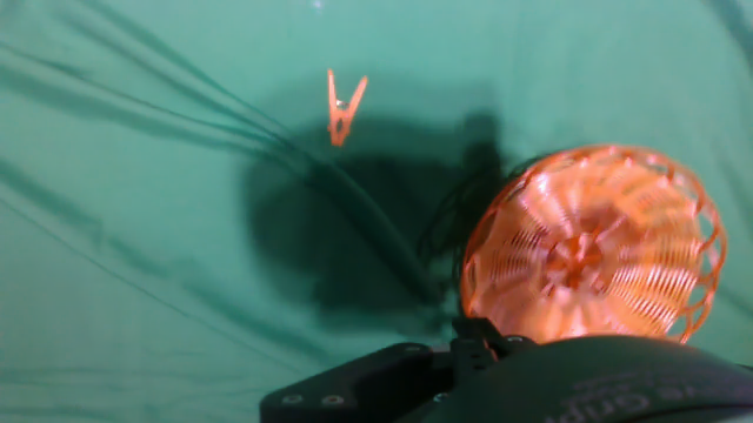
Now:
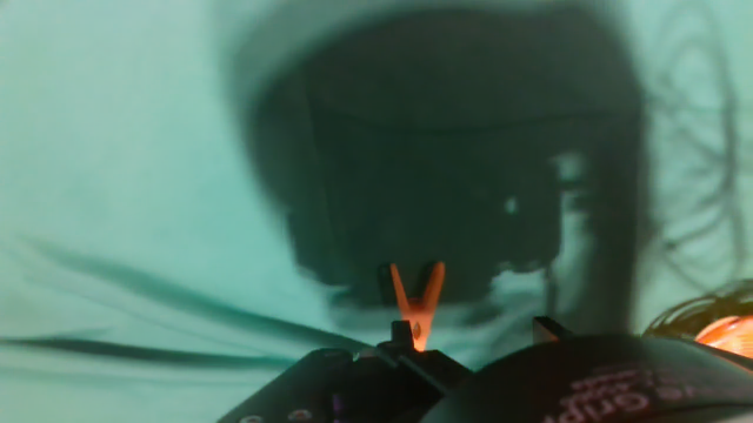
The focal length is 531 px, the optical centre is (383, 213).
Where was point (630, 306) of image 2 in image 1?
[500, 147]
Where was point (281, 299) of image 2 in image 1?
[240, 78]
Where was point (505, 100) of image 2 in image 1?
out of view
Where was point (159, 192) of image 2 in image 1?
out of view
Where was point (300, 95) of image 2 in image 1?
out of view
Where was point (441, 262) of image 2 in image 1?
[366, 77]
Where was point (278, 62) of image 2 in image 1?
out of view
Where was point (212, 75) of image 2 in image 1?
out of view
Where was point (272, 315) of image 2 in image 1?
[230, 90]
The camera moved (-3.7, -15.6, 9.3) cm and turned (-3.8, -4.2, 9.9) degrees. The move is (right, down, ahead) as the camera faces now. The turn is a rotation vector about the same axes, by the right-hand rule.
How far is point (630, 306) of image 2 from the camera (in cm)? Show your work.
Match in image 1: (500, 147)
Lens distortion: small
With the camera's turn undone = (500, 147) rotated by (3.8, 4.2, -9.9) degrees = (526, 86)
Parallax in y = 86 - 306 = -220 px
Pixels from centre = 86 - 213 = -127 px
Depth = (focal length * move down - pixels from centre * move ahead) / parallax = (531 * (-15.6) - (-127) * 9.3) / (-220) = (-8283.6 - (-1181.1)) / (-220) = -7102.5 / (-220) = 32.3 cm
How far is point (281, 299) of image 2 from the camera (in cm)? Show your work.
Match in image 1: (240, 78)
Lens distortion: small
With the camera's turn undone = (240, 78) rotated by (3.8, 4.2, -9.9) degrees = (255, 66)
Parallax in y = 66 - 299 = -233 px
Pixels from centre = 66 - 213 = -147 px
Depth = (focal length * move down - pixels from centre * move ahead) / parallax = (531 * (-15.6) - (-147) * 9.3) / (-233) = (-8283.6 - (-1367.1)) / (-233) = -6916.5 / (-233) = 29.7 cm
